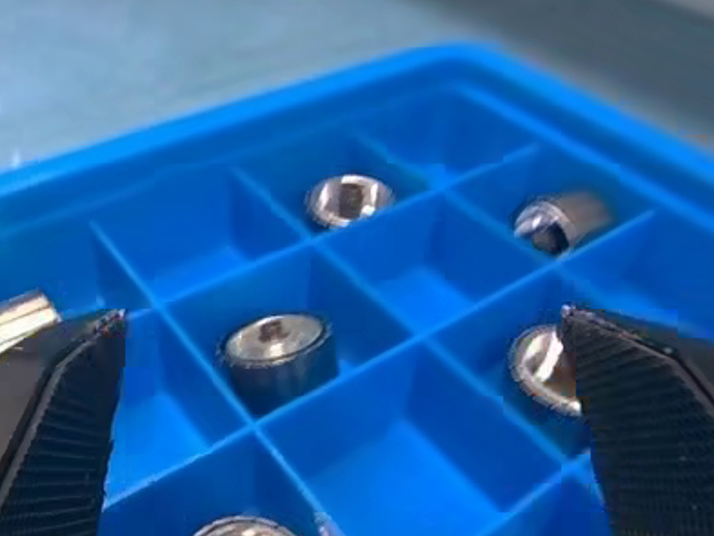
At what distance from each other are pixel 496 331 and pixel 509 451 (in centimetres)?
4.1

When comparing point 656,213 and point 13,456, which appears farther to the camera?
point 656,213

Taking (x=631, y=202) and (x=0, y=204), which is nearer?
(x=0, y=204)

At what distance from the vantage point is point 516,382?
0.746ft

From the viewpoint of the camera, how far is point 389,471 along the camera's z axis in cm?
21.7

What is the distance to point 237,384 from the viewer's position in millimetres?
208

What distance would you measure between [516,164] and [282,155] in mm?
86

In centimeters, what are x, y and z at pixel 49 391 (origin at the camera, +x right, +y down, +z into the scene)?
(-3.2, 1.3, 7.2)

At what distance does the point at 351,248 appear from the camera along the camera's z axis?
0.243m

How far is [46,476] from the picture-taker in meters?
0.069

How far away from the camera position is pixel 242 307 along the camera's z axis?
0.733 feet

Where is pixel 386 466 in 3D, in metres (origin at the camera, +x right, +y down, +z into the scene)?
(0.008, 0.059, 0.219)

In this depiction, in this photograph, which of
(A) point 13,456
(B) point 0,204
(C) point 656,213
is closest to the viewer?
(A) point 13,456

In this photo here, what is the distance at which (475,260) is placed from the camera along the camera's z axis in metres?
0.256

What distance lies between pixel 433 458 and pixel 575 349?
0.126 meters

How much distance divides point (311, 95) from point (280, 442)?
0.420ft

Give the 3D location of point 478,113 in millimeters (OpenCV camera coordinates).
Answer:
(48, -62, 294)

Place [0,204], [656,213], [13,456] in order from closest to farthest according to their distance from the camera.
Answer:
[13,456] → [0,204] → [656,213]

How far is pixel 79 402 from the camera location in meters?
0.078

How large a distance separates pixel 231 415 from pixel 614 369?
120 mm

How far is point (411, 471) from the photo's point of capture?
218mm

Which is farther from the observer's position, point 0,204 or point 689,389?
point 0,204

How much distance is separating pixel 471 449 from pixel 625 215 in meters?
0.102
